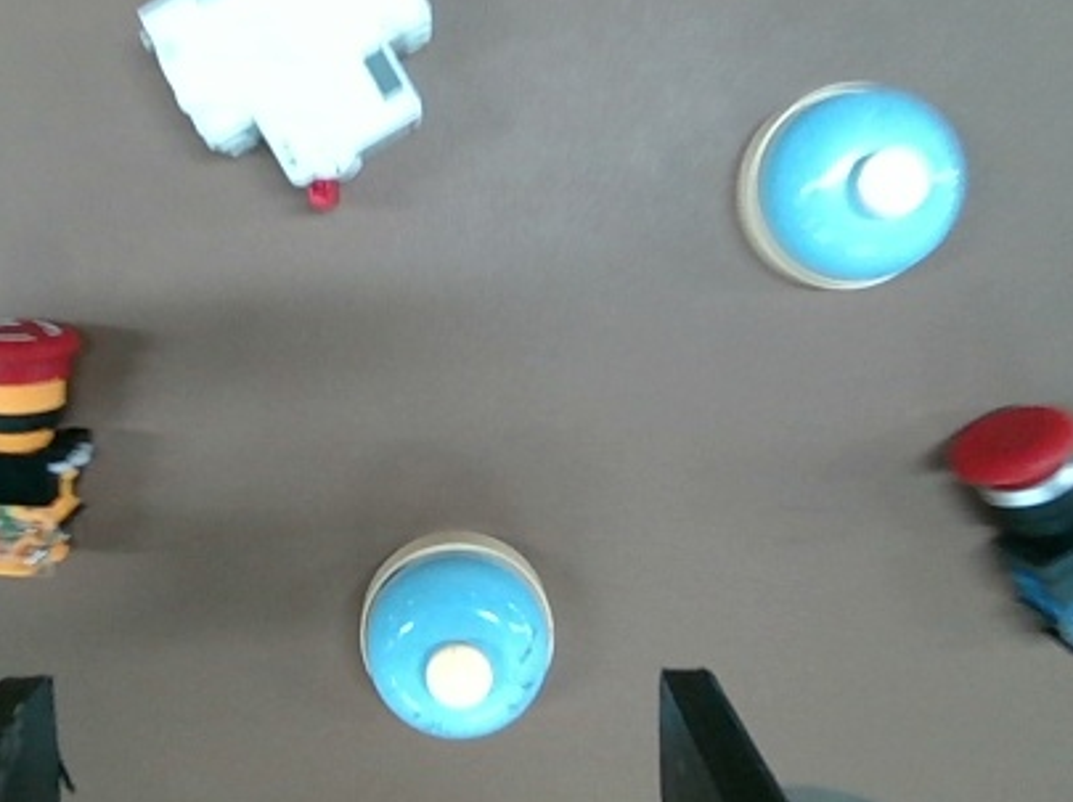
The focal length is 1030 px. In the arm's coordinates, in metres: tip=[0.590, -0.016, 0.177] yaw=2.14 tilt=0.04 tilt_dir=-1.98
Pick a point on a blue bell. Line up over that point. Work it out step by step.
Blue bell: pixel (454, 636)
Spot straight below the gripper: (400, 455)
Error right in the picture ≈ 0.017 m
Error up in the picture ≈ -0.050 m
Picture right, in the arm's axes = (cos(yaw), sin(yaw)) = (cos(2.14), sin(2.14)) = (-0.539, 0.842)
Picture up, in the arm's axes = (-sin(yaw), cos(yaw)) = (-0.842, -0.539)
Move = error right · picture right + error up · picture up = 0.017 · (-0.539, 0.842) + (-0.050) · (-0.842, -0.539) = (0.033, 0.041) m
New position = tip + move = (0.590, -0.016) + (0.033, 0.041) = (0.623, 0.025) m
Distance to move = √(0.033² + 0.041²) = 0.053 m
Lined up already (within 0.02 m)? 0.053 ≥ 0.02, so no
